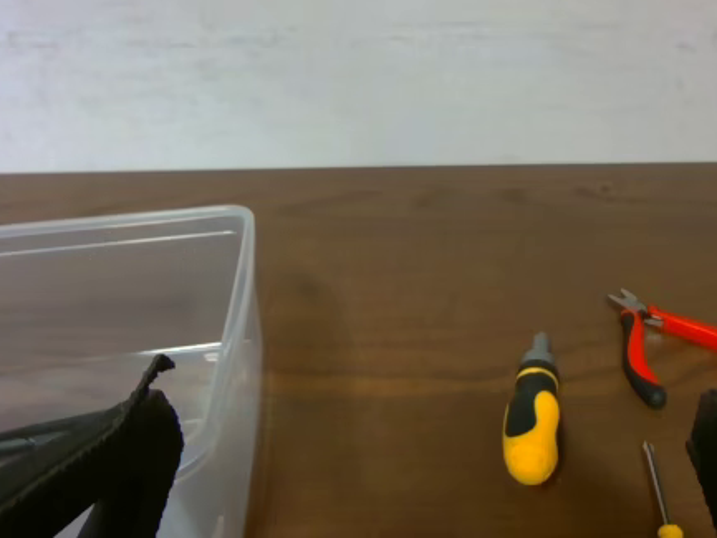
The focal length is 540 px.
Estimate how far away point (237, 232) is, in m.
0.31
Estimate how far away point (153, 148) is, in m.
0.59
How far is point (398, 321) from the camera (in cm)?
38.2
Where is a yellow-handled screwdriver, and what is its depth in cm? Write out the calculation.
Pixel: (532, 411)
Edges: (507, 408), (558, 408)
Apparent span = 558 - 507 = 51 px
Actual span ≈ 2.6 cm
Distance = focal length × actual span / apparent span = 540 × 2.6 / 51 = 27.5 cm
